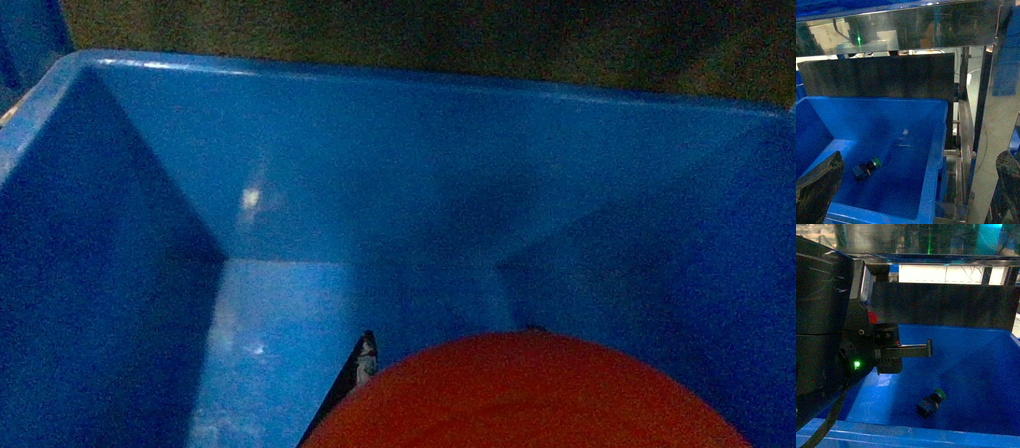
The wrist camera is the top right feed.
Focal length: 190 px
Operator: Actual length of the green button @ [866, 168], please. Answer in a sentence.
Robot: It comes to about 7 cm.
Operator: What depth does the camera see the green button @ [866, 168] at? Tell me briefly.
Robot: Looks like 50 cm.
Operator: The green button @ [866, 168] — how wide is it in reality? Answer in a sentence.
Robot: I'd say 4 cm.
